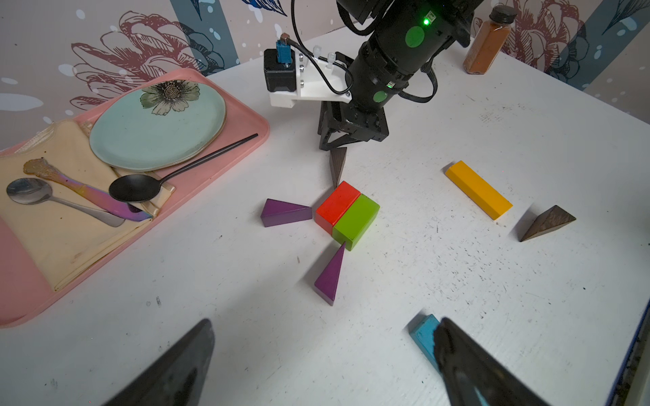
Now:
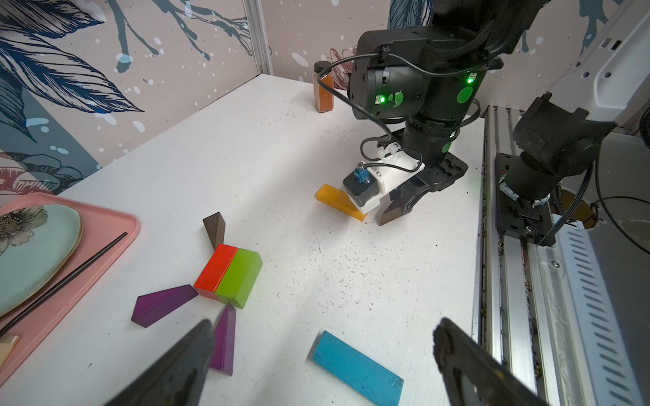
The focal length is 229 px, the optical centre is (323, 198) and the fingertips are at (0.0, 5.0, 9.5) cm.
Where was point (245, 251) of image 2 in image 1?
[368, 199]
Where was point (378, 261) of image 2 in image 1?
[502, 272]
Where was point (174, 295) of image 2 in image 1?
[297, 211]
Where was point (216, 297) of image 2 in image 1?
[330, 230]
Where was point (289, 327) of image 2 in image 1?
[392, 291]
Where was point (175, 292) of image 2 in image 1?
[299, 209]
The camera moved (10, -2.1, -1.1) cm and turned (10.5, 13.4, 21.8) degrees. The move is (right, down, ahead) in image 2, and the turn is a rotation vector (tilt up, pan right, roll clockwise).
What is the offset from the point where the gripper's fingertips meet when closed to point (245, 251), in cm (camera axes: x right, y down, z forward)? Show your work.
Same point in image 1: (368, 199)
Lens distortion: small
With the camera's turn undone = (368, 199) rotated by (-10.5, -13.4, -21.8) degrees = (320, 233)
Disparity in x = 320 - 245 = 75 px
Pixels from centre = 320 - 323 = -3 px
Depth = (focal length * move right - pixels from centre * move ahead) / disparity = (229 * 10 - (-3) * (-1.1)) / 75 = (2290 - 3.3) / 75 = 2286.7 / 75 = 30.5 cm
Right of the camera: about -10.4 cm
Down from the camera: about 6.6 cm
From the fingertips = (right, down, depth) - fingertips = (-10.4, 6.6, 30.5) - (0.0, 5.0, 9.5) = (-10.4, 1.6, 21.0) cm
Between the fingers? no
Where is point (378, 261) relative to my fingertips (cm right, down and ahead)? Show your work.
Same point in image 1: (502, 272)
Lens distortion: small
With the camera's turn undone = (502, 272) rotated by (-10.5, -13.4, -21.8) degrees = (454, 248)
Disparity in x = 454 - 378 = 76 px
Pixels from centre = 454 - 323 = 131 px
Depth = (focal length * move right - pixels from centre * move ahead) / disparity = (229 * 10 - 131 * (-1.1)) / 76 = (2290 - (-144.1)) / 76 = 2434.1 / 76 = 32.0 cm
Right of the camera: about 7.7 cm
Down from the camera: about 8.3 cm
From the fingertips = (right, down, depth) - fingertips = (7.7, 8.3, 32.0) - (0.0, 5.0, 9.5) = (7.7, 3.3, 22.5) cm
Between the fingers? no
